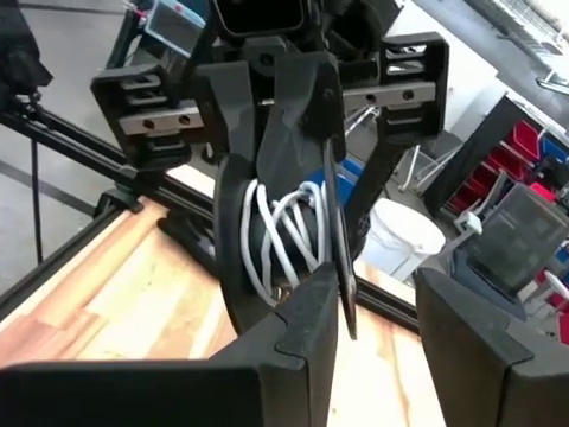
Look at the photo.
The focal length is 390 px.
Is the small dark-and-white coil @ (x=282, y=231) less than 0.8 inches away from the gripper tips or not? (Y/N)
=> N.
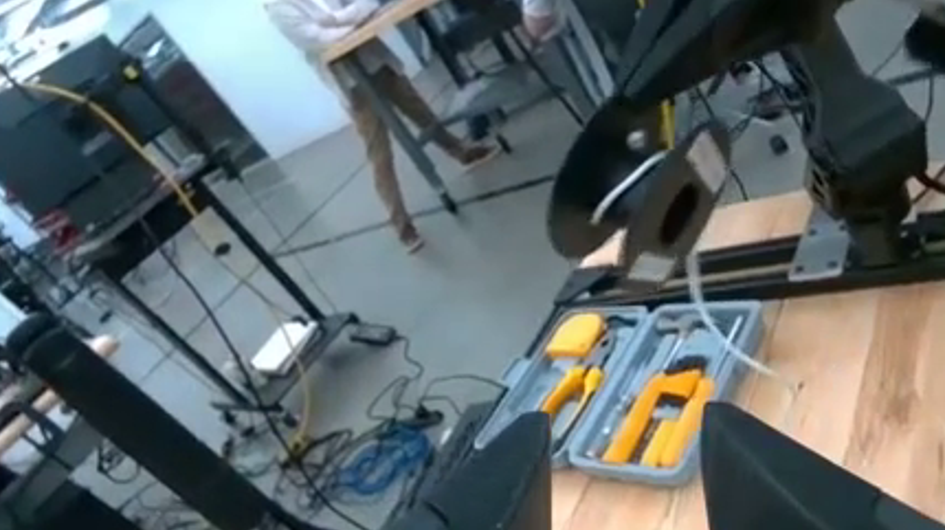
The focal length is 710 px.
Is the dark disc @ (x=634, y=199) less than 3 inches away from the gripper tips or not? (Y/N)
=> N.
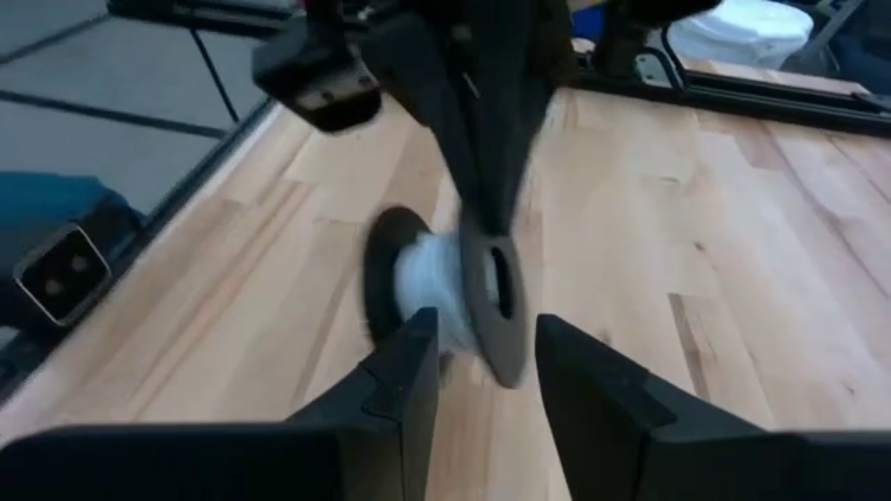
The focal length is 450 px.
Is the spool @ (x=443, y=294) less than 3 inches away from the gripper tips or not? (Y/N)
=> Y.
